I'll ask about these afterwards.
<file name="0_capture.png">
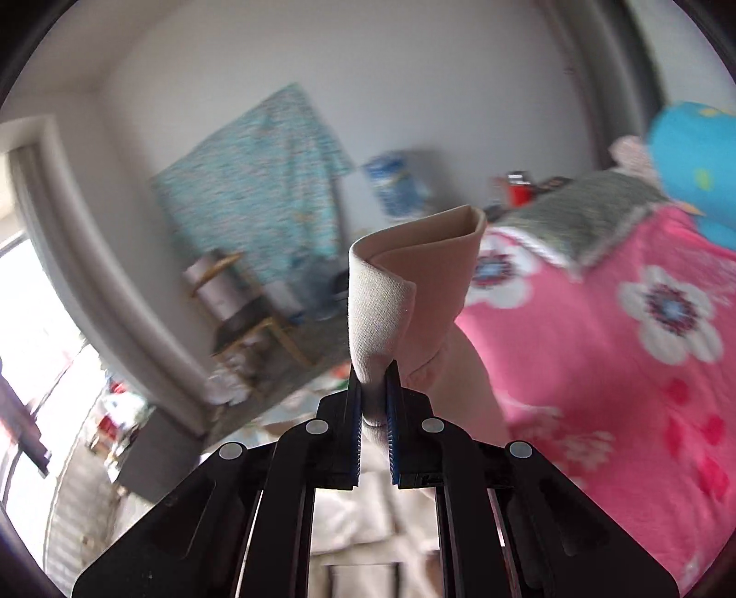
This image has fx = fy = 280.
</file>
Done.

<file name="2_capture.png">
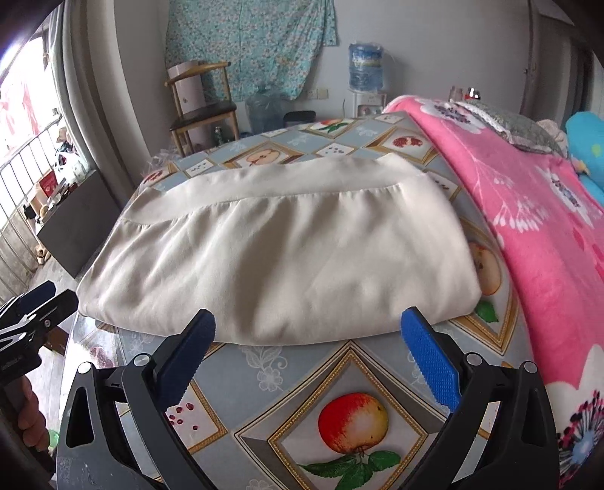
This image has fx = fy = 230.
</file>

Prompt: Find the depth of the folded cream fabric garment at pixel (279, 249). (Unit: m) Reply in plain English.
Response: Roughly 0.22 m.

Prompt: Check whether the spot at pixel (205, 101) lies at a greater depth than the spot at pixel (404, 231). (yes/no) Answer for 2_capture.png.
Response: yes

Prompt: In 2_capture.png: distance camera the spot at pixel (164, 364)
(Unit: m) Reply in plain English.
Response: 0.06 m from the camera.

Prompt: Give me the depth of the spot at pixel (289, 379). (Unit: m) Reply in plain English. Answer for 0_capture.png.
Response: Maybe 1.48 m.

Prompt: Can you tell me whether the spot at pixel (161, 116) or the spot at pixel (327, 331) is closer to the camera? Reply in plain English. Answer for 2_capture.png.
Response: The spot at pixel (327, 331), it seems.

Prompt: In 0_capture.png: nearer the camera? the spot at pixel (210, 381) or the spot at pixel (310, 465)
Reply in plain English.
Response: The spot at pixel (310, 465), by the look of it.

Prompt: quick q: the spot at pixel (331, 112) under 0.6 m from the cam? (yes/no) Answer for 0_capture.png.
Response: no

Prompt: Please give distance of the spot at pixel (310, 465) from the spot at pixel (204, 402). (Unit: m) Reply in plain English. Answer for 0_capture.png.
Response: 2.04 m or so.

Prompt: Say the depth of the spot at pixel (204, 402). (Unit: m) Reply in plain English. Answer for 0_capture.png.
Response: Roughly 1.61 m from the viewpoint.

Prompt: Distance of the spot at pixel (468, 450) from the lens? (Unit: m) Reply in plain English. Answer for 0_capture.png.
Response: 0.07 m.

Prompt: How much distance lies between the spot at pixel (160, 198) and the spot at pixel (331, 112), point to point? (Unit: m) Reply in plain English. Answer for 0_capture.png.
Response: About 1.30 m.

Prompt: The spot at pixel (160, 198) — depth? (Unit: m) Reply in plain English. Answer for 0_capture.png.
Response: Estimated at 1.44 m.

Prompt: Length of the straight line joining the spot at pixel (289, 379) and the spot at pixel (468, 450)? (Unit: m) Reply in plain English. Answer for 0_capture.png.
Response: Around 1.56 m, point to point.

